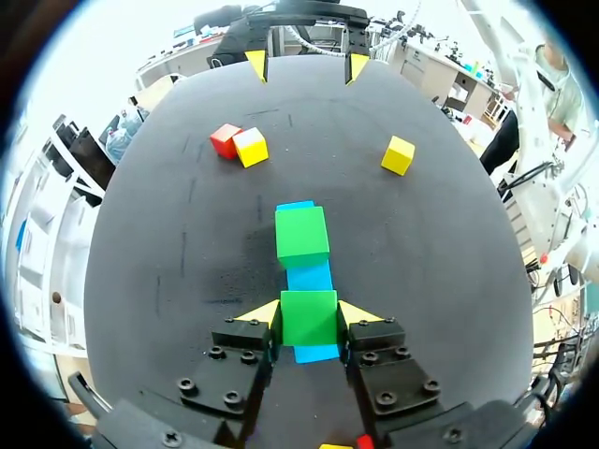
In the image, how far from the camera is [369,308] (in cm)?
15.3

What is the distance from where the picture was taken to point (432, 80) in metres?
1.129

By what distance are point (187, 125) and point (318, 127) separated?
9.04 inches

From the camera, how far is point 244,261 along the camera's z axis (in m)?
0.168

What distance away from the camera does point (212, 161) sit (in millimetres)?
221

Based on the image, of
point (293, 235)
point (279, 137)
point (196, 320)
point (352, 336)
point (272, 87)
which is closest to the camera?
point (352, 336)

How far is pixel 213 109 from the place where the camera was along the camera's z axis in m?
0.281

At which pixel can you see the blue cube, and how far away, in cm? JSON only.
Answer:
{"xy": [316, 353], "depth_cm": 11.2}

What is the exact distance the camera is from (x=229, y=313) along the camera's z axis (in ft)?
0.484

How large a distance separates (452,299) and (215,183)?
28.8 centimetres

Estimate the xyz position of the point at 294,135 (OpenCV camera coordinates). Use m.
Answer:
(-0.019, -0.125, 0.241)

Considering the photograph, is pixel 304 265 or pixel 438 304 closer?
pixel 304 265

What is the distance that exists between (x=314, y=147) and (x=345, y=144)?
4.1 centimetres

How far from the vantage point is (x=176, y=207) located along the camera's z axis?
191 millimetres

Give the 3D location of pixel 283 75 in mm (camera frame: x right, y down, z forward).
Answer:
(-57, -347, 344)

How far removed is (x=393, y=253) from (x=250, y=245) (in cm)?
13.4

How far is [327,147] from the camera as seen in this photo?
232mm

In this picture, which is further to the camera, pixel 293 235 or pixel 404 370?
pixel 293 235
